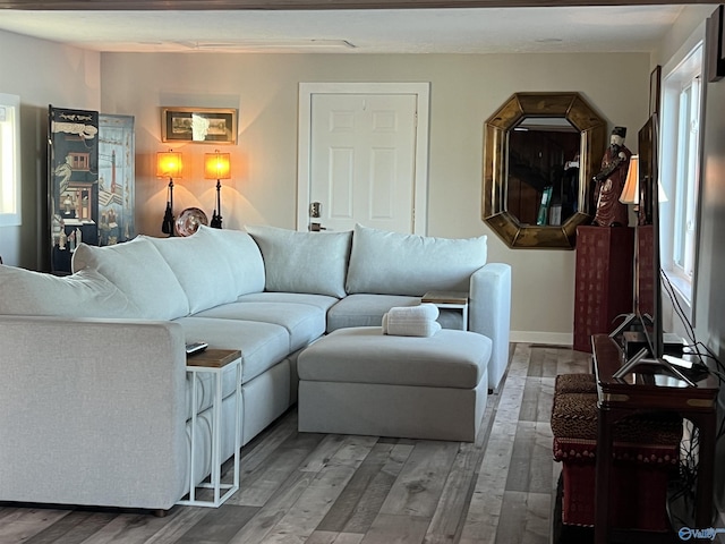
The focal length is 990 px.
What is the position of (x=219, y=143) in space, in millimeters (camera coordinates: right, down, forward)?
(-1204, -1080, 8328)

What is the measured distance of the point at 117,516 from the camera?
349 cm

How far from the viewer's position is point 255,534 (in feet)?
11.0

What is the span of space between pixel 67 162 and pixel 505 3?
16.9 feet

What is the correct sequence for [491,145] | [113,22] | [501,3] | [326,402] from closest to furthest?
1. [501,3]
2. [326,402]
3. [113,22]
4. [491,145]

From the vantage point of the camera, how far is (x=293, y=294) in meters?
6.44

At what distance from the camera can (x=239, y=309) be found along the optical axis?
17.9ft

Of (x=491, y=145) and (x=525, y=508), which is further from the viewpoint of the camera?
(x=491, y=145)

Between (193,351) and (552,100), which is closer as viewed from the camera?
(193,351)

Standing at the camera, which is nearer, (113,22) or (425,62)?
(113,22)

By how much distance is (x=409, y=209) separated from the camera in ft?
26.7

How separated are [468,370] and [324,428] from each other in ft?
2.45

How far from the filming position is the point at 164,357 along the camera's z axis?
11.2ft

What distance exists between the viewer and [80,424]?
3457 millimetres

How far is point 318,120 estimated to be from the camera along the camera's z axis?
26.9ft

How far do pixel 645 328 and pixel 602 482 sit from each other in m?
0.74

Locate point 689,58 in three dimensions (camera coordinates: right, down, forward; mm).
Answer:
(1745, -1140, 5293)

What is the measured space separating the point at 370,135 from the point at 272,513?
16.5 feet

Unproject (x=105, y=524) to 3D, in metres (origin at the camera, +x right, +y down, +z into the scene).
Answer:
(-0.88, 0.87, 3.41)

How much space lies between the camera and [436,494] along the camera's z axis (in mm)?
3846

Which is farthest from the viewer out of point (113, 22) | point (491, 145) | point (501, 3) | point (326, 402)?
point (491, 145)

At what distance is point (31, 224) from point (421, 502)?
5.06m

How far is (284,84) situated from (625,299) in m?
3.26
